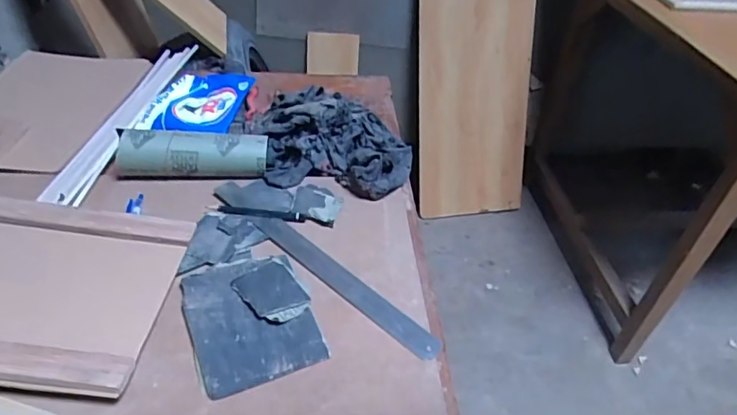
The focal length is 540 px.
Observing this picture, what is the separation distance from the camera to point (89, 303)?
543 mm

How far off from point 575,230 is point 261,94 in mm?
1156

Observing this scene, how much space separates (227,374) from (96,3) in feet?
2.854

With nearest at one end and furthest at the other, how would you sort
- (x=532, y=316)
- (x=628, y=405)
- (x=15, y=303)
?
1. (x=15, y=303)
2. (x=628, y=405)
3. (x=532, y=316)

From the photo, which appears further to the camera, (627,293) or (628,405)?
(627,293)

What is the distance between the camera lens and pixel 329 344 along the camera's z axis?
1.643 ft

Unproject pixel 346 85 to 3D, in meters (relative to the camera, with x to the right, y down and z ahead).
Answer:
(-0.037, -0.206, 0.904)

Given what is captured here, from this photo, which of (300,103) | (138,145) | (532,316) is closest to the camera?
(138,145)

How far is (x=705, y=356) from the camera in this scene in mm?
1476

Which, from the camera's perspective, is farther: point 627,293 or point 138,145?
point 627,293

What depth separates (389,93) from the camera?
0.912 meters

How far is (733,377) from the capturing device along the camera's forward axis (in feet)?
4.670

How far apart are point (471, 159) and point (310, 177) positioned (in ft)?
4.039

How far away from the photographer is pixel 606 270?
1.641 meters

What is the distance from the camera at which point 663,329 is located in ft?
4.985

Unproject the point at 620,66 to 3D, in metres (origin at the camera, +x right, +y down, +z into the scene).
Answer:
(0.757, -0.424, 1.614)

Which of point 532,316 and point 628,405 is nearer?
point 628,405

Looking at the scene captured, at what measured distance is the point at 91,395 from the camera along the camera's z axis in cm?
43.3

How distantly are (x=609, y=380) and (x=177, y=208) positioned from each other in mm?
1201

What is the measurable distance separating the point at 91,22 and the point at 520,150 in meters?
1.387

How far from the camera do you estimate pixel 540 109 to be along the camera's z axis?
5.743 feet

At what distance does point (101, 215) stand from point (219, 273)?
0.144 m

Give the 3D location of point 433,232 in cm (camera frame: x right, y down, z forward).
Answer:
(20.9, 8.1, 173.0)
